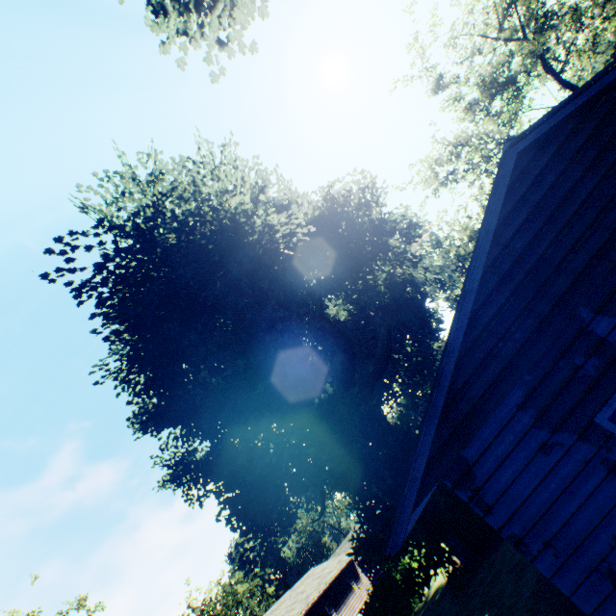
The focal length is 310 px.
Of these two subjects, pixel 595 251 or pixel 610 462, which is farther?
pixel 595 251

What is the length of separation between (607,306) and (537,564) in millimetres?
3742

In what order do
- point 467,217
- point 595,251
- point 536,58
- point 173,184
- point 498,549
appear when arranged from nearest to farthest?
point 595,251, point 498,549, point 173,184, point 536,58, point 467,217

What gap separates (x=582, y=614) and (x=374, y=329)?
18.7 meters

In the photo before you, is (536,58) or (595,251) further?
(536,58)

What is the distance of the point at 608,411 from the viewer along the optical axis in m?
4.22

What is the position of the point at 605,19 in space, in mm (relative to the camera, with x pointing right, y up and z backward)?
(39292, 38022, -40625)

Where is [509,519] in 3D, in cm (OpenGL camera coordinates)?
(291, -305, -444)

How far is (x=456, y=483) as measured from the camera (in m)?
4.85

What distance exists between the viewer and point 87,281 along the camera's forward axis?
12180mm

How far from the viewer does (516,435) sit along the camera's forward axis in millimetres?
4641

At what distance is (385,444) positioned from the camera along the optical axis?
1900 centimetres

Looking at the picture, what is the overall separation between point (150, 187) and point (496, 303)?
1805cm

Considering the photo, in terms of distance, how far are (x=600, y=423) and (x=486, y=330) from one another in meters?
1.83

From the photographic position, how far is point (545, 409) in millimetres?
4555

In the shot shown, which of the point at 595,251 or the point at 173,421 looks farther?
the point at 173,421

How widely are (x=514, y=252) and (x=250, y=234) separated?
918 cm

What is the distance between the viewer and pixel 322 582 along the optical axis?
27828 mm

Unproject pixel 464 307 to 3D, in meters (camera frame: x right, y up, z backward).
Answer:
(2.52, 0.01, -4.95)

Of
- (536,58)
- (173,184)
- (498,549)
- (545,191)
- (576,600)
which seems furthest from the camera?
(536,58)

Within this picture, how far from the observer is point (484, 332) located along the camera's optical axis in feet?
17.0

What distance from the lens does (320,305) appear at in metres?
17.9

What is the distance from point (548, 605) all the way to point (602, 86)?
11.5m
